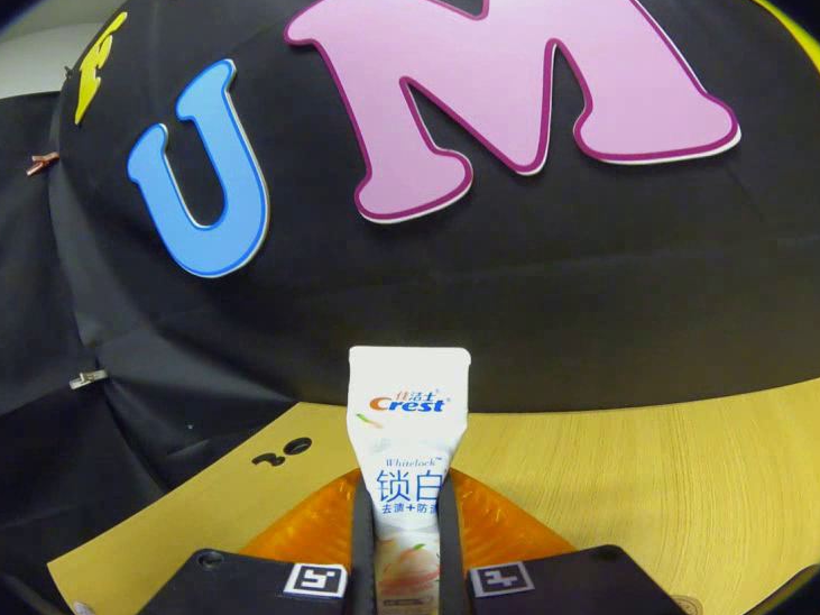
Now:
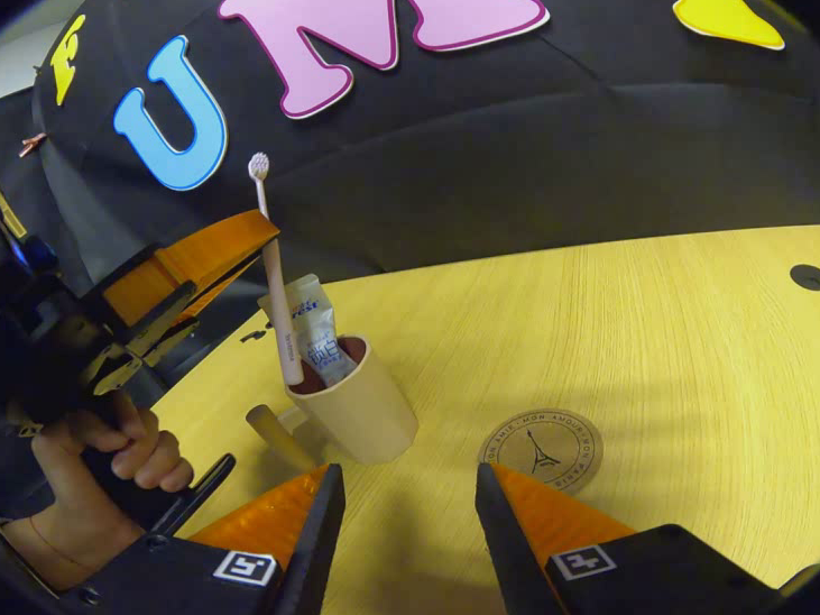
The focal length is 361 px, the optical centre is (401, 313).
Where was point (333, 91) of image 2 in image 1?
[440, 192]
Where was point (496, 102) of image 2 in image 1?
[658, 246]
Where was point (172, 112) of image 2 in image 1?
[198, 169]
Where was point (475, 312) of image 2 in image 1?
[582, 503]
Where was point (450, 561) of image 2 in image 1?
out of view
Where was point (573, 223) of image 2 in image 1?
[689, 389]
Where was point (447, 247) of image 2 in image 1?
[535, 403]
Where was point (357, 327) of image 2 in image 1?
hidden
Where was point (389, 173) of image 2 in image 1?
[492, 314]
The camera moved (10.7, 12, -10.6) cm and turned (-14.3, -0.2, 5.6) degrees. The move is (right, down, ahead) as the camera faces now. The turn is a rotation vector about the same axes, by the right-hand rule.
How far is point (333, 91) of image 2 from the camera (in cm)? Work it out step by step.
In image 1: (440, 192)
Lens distortion: too large to triangulate
Estimated depth: about 37.7 cm
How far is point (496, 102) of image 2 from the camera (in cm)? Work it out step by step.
In image 1: (658, 246)
Lens distortion: too large to triangulate
Estimated depth: about 32.9 cm
